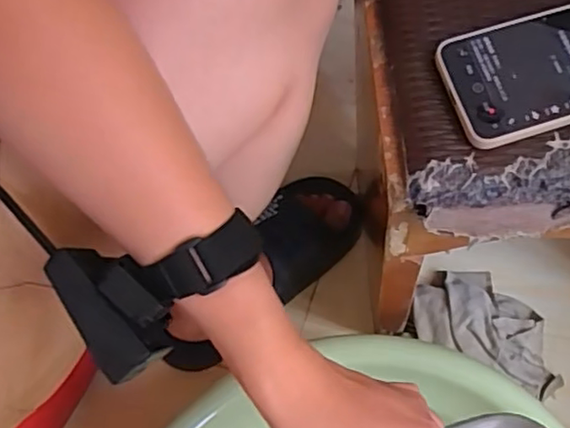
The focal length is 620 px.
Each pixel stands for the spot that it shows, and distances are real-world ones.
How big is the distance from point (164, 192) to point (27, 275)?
14.4 cm

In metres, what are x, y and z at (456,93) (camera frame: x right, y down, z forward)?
(0.112, -0.077, 0.397)

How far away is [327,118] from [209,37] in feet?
1.870

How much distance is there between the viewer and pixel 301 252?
0.790 metres

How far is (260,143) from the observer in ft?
1.432

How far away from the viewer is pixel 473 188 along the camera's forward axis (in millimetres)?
383

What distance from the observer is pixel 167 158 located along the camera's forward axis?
0.315 meters

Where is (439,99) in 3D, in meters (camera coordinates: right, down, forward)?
(0.103, -0.074, 0.405)

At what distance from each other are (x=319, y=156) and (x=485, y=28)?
19.29 inches

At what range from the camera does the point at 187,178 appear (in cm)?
31.8

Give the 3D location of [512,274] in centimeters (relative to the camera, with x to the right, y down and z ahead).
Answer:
(30.0, 7.9, 77.7)

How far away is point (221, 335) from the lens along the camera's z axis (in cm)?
32.0

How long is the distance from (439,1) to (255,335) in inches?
10.59

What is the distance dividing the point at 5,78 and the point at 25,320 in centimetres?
18.2

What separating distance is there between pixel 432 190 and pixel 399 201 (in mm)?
24

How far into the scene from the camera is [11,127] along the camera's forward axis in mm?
320

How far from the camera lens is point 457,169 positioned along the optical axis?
384mm

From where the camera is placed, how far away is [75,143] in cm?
31.1
